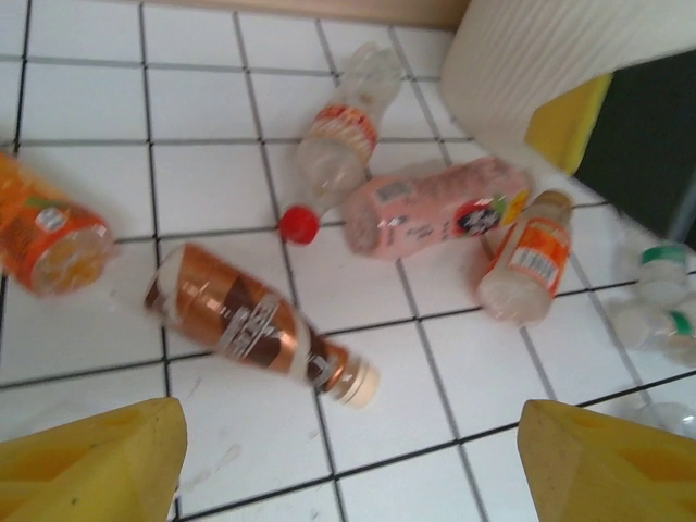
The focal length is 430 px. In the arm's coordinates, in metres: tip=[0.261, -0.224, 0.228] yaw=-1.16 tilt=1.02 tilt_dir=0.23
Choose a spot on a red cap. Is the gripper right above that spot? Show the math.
Red cap: pixel (298, 225)
Where the gripper would land: (252, 483)
Offset right in the picture ≈ 0.012 m
Offset up in the picture ≈ 0.176 m
Picture right, in the arm's axes = (cos(yaw), sin(yaw)) = (cos(-1.16), sin(-1.16)) = (0.399, -0.917)
Picture up, in the arm's axes = (-sin(yaw), cos(yaw)) = (0.917, 0.399)
Move = offset right * picture right + offset up * picture up = 0.012 * (0.399, -0.917) + 0.176 * (0.917, 0.399) = (0.166, 0.059) m
Goal = tip + move = (0.261, -0.224) + (0.166, 0.059) = (0.427, -0.165) m
Length of the move = sqrt(0.166^2 + 0.059^2) = 0.176 m
Lined up (within 0.02 m)? 0.176 >= 0.02, so no
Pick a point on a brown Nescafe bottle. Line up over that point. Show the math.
Brown Nescafe bottle: pixel (221, 307)
Where the gripper would land: (252, 483)
Offset right in the picture ≈ -0.035 m
Offset up in the picture ≈ 0.094 m
Picture right, in the arm's axes = (cos(yaw), sin(yaw)) = (cos(-1.16), sin(-1.16)) = (0.399, -0.917)
Picture up, in the arm's axes = (-sin(yaw), cos(yaw)) = (0.917, 0.399)
Move = offset right * picture right + offset up * picture up = -0.035 * (0.399, -0.917) + 0.094 * (0.917, 0.399) = (0.072, 0.070) m
Goal = tip + move = (0.261, -0.224) + (0.072, 0.070) = (0.333, -0.154) m
Length of the move = sqrt(0.072^2 + 0.070^2) = 0.100 m
Already lined up (within 0.02 m)? 0.100 >= 0.02, so no
